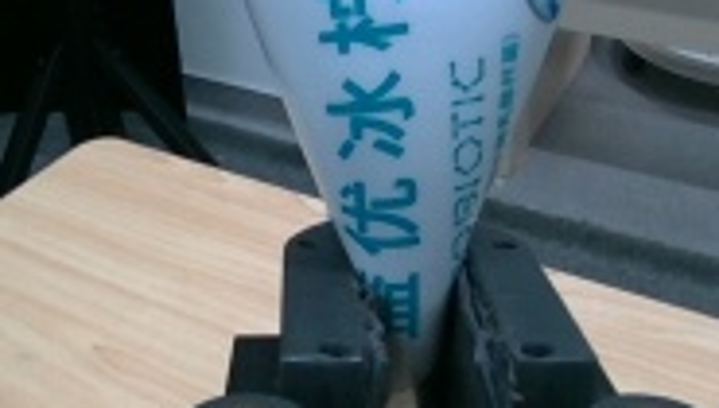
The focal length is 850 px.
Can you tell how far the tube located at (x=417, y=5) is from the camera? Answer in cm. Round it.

roughly 7 centimeters

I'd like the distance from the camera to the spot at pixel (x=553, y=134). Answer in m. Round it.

roughly 1.82 meters

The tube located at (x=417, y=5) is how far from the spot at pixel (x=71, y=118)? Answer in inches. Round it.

roughly 64 inches

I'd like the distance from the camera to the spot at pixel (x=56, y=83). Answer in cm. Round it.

roughly 152 centimeters

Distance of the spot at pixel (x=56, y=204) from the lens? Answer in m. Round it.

roughly 0.58 meters

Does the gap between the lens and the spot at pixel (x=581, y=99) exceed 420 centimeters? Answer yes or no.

no

